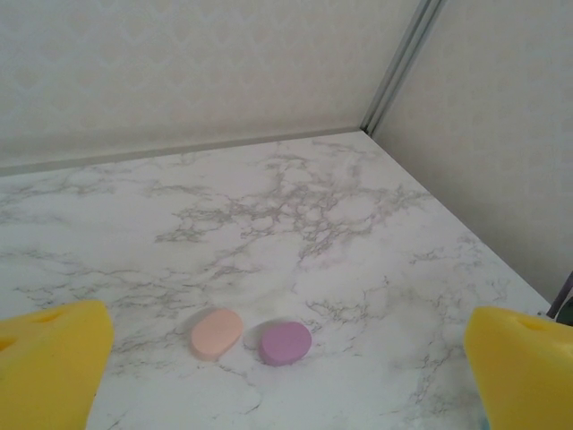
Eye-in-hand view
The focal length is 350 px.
1. Depth to the spot at pixel <218, 142>, please.
0.664 metres
2. How far is the spot at pixel <218, 142> to the spot at pixel <238, 333>?
0.397 metres
3. From where the camera stands, is the spot at pixel <128, 199> or the spot at pixel <518, 21> closer?
the spot at pixel <128, 199>
4. Can you tell how far the spot at pixel <238, 333> is from the camera?
0.378 metres
5. what depth is the spot at pixel <74, 141> at
0.524 metres
6. Report the depth value at the spot at pixel <269, 292>.
0.456 metres
7. Along the viewing direction, how far away is the spot at pixel <507, 270>?
0.630 metres
